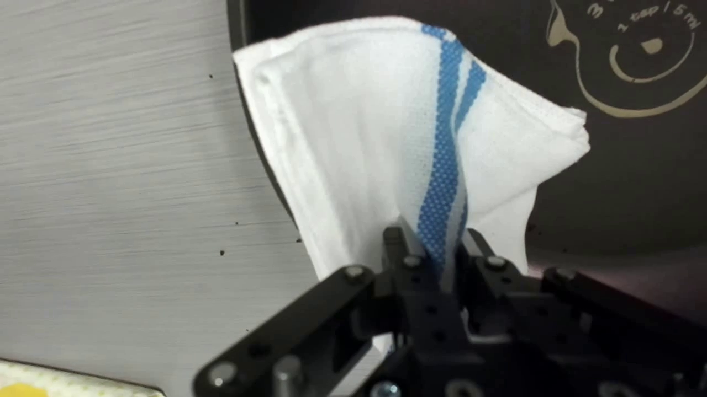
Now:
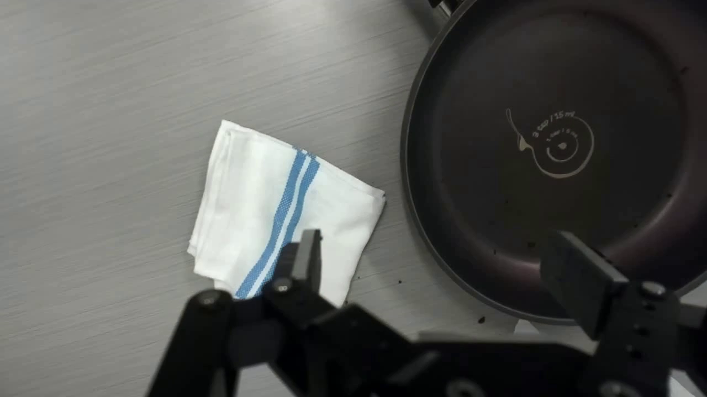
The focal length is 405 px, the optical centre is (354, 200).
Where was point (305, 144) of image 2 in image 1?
out of view
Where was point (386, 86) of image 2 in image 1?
out of view
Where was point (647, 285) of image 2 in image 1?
on the gripper
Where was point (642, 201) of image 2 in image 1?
out of view
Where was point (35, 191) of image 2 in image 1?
out of view
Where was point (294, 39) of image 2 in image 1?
out of view
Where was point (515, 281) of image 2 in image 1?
hidden
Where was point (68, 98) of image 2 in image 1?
out of view
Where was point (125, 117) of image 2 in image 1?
out of view
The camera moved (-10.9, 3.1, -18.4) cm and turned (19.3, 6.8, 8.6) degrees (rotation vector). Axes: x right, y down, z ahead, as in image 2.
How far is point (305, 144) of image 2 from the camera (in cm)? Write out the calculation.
Match in image 1: out of view, so can't triangulate
Estimated depth ≈ 38.4 cm
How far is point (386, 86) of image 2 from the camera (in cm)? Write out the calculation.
Match in image 1: out of view, so can't triangulate
Estimated depth ≈ 37.1 cm
